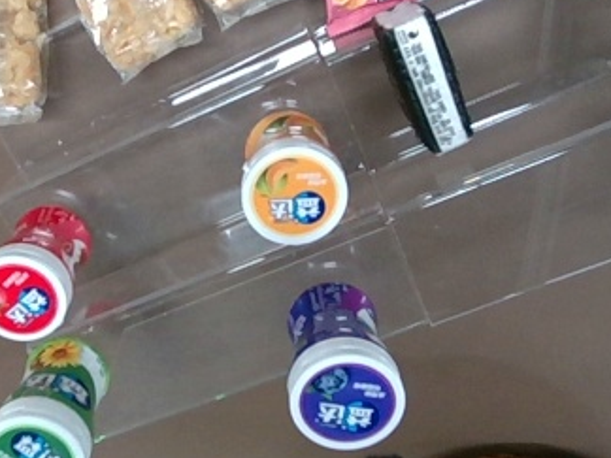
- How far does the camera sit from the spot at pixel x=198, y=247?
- I'd say 55.7 centimetres.
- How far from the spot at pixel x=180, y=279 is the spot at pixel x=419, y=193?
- Close to 19.3 centimetres.
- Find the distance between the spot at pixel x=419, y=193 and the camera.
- The camera is 54.9 centimetres from the spot at pixel x=419, y=193.
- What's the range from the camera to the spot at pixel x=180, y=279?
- Depth: 56.6 centimetres.
